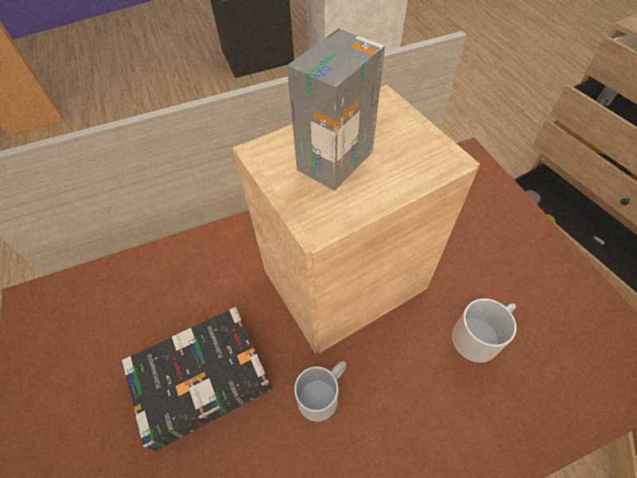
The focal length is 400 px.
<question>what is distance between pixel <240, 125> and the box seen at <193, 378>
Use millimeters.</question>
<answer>581 mm</answer>
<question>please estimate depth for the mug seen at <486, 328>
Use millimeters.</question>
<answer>789 mm</answer>
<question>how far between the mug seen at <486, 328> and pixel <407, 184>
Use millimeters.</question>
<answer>410 mm</answer>
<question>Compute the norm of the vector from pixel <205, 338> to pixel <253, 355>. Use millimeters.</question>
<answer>97 mm</answer>
